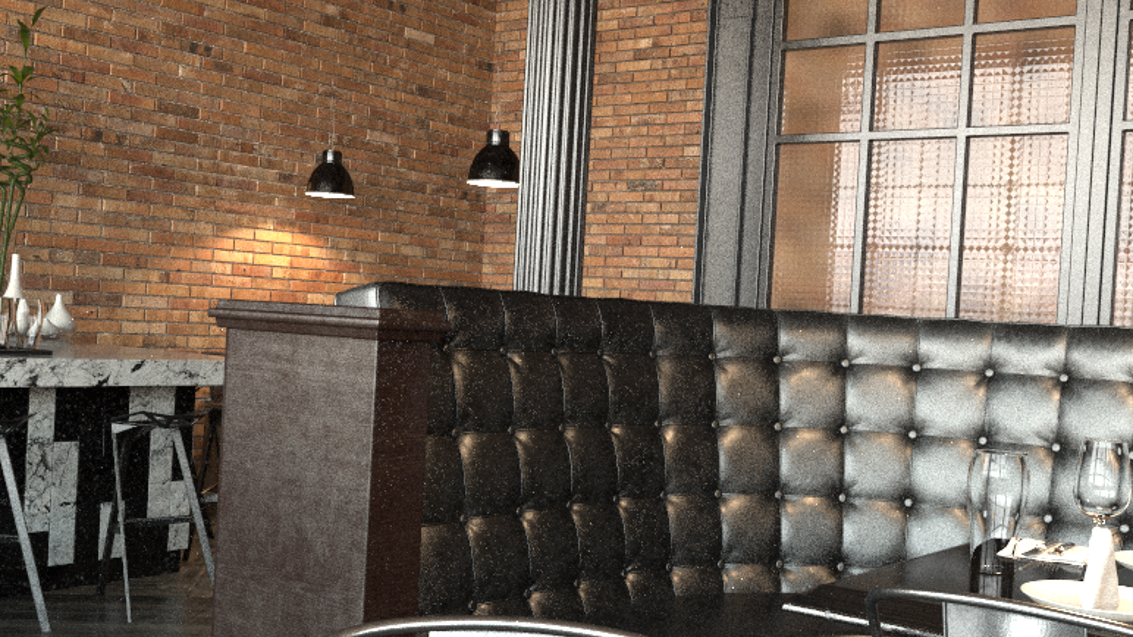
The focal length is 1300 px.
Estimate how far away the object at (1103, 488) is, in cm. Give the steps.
Edge pixels: (1103, 439), (1103, 527)
Real size ≈ 14.8 cm
Apparent size = 527 - 439 = 88 px
Distance = focal length * real size / apparent size = 1300 * 14.8 / 88 = 218.6 cm
